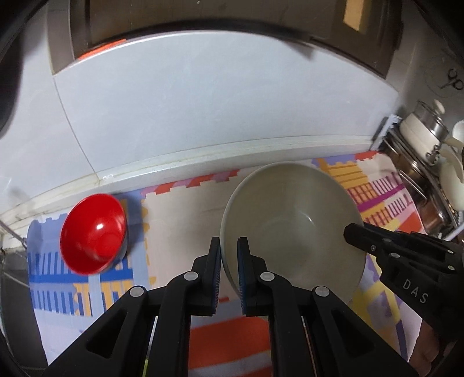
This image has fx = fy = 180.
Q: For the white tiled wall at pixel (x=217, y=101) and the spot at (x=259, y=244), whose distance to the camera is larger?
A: The white tiled wall at pixel (x=217, y=101).
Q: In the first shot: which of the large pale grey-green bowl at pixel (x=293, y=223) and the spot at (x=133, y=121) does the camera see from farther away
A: The spot at (x=133, y=121).
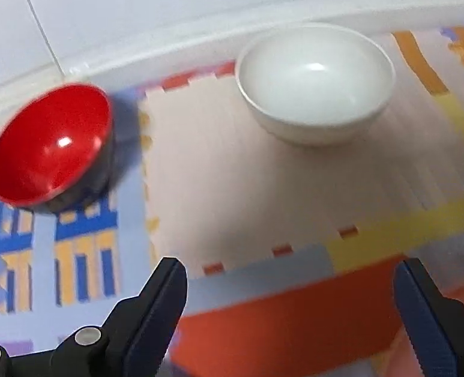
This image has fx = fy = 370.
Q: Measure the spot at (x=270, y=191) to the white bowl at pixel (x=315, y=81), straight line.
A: 4.7 inches.
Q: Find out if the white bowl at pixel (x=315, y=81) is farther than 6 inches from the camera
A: Yes.
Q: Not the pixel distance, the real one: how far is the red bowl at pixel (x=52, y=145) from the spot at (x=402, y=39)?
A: 14.2 inches.
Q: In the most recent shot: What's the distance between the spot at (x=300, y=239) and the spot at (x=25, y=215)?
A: 9.3 inches.
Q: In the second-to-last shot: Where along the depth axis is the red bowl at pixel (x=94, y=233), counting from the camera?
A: 8.2 inches.
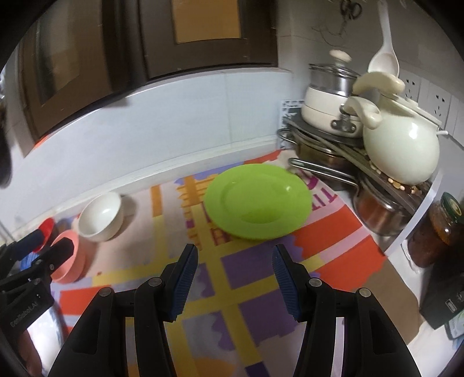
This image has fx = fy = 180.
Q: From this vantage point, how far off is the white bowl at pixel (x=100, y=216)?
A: 13.1 inches.
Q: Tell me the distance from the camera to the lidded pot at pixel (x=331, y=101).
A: 10.4 inches.
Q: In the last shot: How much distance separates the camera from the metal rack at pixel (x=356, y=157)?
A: 9.7 inches.
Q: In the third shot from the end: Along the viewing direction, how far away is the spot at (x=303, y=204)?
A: 6.1 inches.
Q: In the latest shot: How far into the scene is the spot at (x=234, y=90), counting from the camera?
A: 13.5 inches.
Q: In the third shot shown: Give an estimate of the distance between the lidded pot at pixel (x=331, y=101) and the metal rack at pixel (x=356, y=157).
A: 4.7 inches.
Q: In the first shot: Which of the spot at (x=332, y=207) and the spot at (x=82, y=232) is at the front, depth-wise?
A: The spot at (x=332, y=207).
